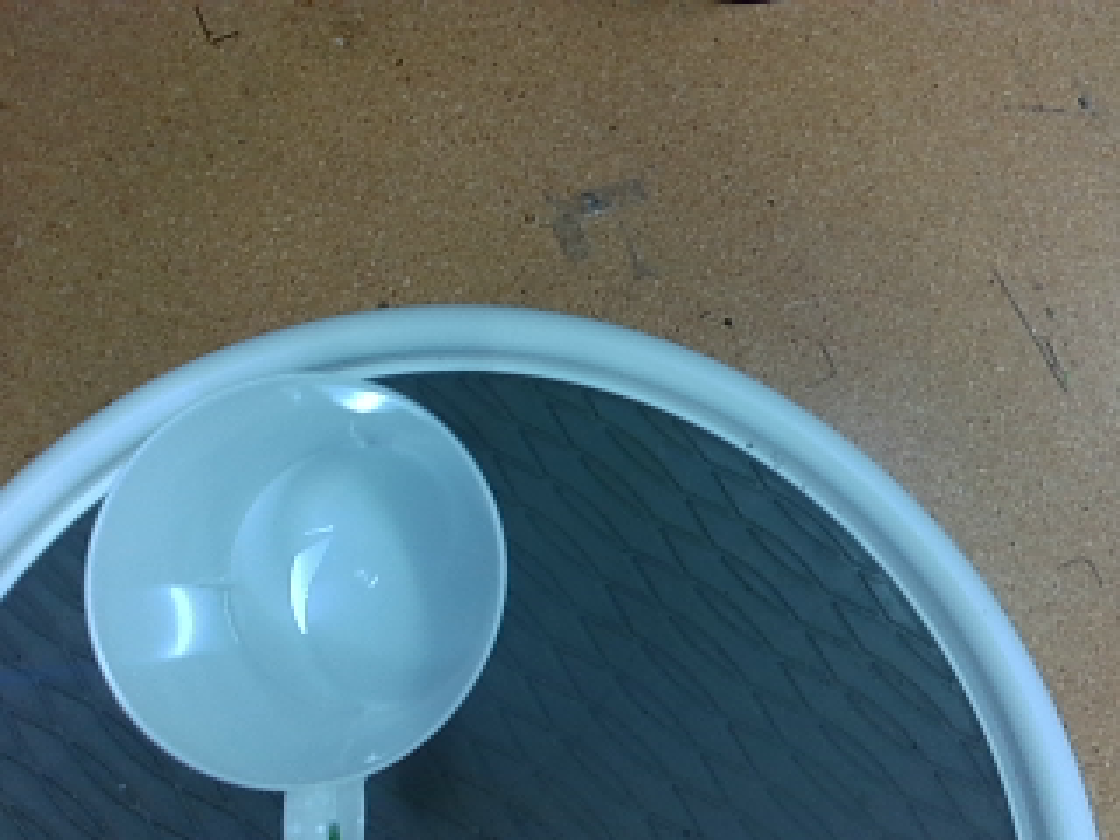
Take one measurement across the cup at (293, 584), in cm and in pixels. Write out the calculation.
True size ≈ 7.2 cm
Endpoints: (168, 752), (424, 410)
Size in pixels = sqrt((424 - 168)^2 + (752 - 410)^2) = 427 px
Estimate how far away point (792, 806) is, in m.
0.257
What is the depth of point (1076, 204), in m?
0.476
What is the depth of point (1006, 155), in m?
0.480
